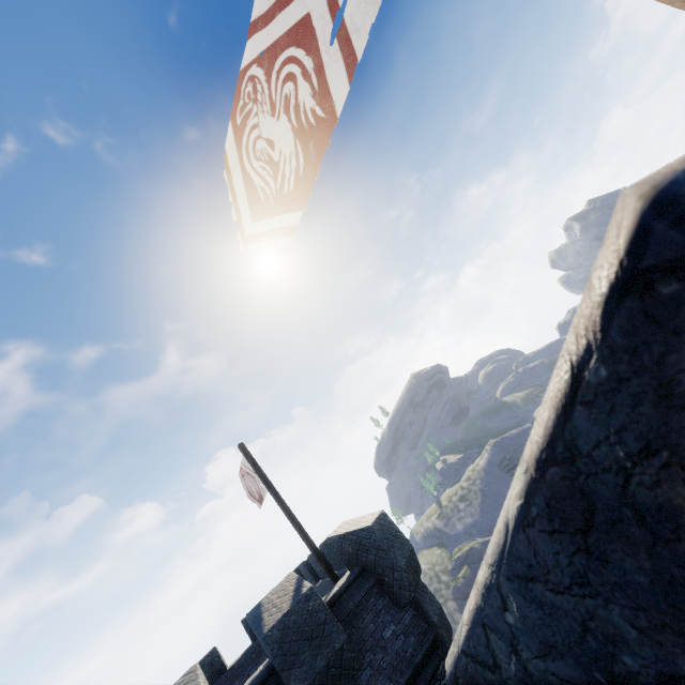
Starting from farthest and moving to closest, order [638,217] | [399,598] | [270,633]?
1. [399,598]
2. [270,633]
3. [638,217]

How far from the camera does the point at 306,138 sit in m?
3.02

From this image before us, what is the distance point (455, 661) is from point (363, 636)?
8.91 m

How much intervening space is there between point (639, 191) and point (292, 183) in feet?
11.0

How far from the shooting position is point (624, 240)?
0.30 metres

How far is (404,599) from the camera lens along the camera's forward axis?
8117mm

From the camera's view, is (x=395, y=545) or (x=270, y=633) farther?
(x=395, y=545)

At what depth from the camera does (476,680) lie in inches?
31.4

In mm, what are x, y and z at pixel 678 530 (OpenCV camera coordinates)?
(336, 188, 343)

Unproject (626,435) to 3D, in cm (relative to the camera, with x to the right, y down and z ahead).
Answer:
(28, 9, 34)

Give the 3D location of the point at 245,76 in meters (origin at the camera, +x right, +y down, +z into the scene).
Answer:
(-0.94, -2.58, 3.32)

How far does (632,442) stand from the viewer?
0.34m

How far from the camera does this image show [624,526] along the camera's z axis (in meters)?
0.38

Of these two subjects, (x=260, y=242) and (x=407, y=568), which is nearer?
(x=260, y=242)

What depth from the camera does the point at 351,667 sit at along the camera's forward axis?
705 cm

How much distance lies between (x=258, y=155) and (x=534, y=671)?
156 inches

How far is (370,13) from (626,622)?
329 centimetres

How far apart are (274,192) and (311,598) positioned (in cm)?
815

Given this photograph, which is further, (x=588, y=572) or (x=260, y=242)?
(x=260, y=242)

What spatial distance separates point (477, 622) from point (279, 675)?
8.82 m

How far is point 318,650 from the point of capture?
6949 millimetres

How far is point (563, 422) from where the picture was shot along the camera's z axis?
0.39 meters

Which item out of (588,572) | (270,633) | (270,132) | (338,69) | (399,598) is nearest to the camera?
(588,572)
